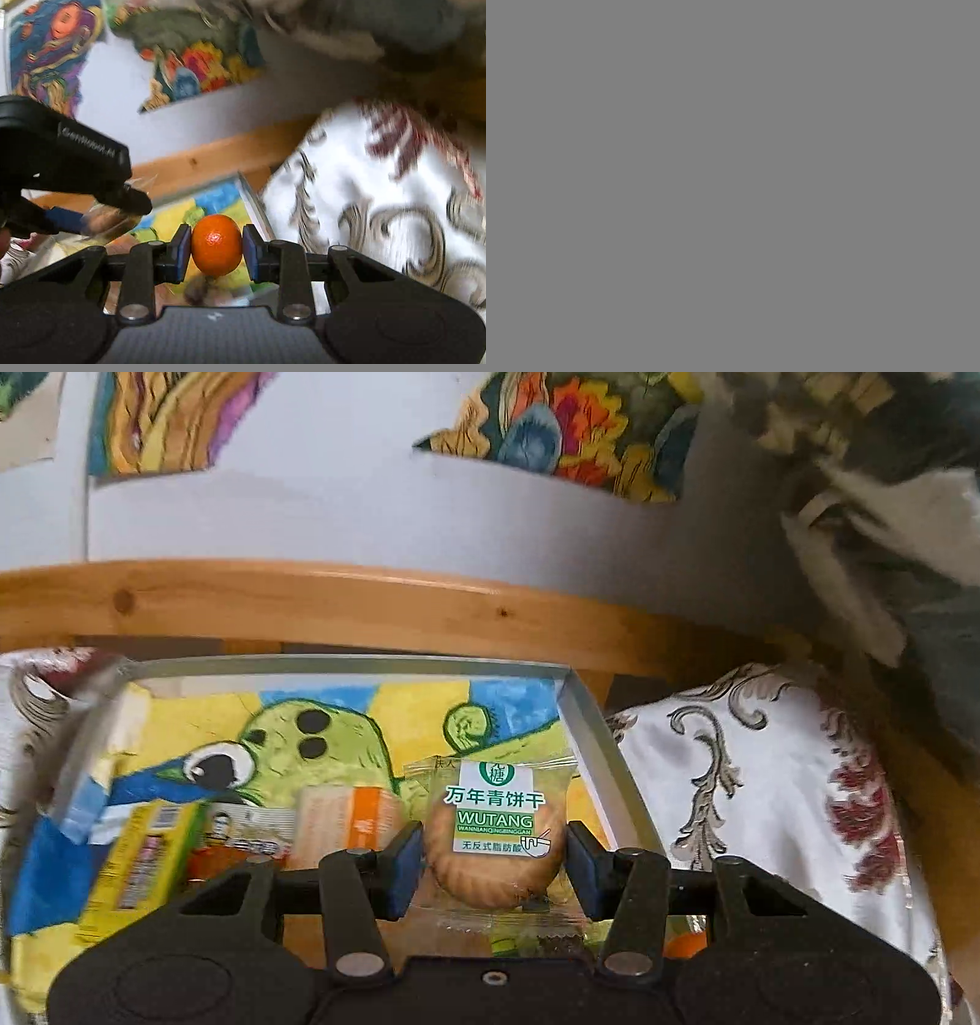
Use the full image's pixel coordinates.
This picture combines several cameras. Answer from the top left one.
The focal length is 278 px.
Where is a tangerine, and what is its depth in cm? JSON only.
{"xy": [216, 245], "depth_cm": 11.6}
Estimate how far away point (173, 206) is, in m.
0.414
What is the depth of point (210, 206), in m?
0.389
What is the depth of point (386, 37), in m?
0.219
